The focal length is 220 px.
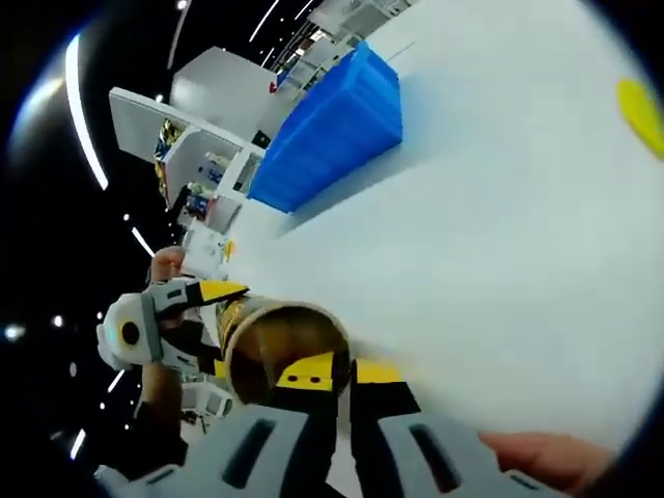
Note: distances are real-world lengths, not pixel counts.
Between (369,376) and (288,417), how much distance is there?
0.05 m

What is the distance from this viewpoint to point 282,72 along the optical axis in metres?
1.88

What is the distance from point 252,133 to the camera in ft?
7.91

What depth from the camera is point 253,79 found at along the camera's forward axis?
7.321ft

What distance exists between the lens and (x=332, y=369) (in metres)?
0.09

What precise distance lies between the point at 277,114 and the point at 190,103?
1296mm

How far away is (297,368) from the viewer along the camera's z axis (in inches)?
3.46

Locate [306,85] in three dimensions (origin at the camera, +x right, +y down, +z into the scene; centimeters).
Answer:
(-43.4, -196.8, 205.0)

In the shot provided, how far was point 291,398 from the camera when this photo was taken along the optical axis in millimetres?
65

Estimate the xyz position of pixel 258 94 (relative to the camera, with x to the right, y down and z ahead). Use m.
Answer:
(-1.135, -2.097, 2.247)

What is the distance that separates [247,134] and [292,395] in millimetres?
3091

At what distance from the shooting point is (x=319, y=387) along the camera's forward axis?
75mm

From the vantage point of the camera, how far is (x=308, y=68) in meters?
1.83

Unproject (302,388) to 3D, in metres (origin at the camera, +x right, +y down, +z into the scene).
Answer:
(-0.016, 0.055, 0.073)

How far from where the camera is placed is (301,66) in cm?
179.5

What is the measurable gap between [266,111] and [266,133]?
313mm
